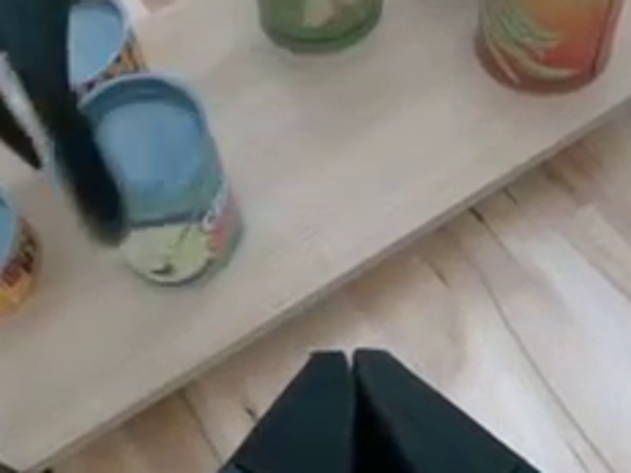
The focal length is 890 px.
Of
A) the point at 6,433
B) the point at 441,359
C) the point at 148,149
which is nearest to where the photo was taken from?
the point at 148,149

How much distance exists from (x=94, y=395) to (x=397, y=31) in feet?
0.80

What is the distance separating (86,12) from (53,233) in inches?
4.39

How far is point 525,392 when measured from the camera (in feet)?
1.40

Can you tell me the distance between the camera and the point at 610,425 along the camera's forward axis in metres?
0.42

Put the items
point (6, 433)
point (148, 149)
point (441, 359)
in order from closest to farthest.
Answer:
1. point (148, 149)
2. point (6, 433)
3. point (441, 359)

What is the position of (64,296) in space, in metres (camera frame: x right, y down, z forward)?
(-0.122, 0.029, 0.424)

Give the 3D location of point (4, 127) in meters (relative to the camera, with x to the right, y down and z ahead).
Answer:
(-0.108, -0.038, 0.301)

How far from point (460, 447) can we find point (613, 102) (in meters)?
0.39

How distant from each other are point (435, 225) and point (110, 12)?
7.44 inches

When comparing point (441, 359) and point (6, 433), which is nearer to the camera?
point (6, 433)

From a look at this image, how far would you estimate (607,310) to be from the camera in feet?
1.45

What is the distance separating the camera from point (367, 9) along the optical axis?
0.46m

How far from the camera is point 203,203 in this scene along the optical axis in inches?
14.59

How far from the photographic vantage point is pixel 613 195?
469mm

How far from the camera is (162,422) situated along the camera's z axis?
17.22 inches

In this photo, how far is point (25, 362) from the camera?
16.19 inches

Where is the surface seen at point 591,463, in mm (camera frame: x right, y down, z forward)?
(124, 103, 409)

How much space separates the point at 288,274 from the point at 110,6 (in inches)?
6.24

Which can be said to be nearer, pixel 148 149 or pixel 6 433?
pixel 148 149

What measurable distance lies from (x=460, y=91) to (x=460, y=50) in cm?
2.6

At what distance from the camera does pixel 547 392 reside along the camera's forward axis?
0.43 metres
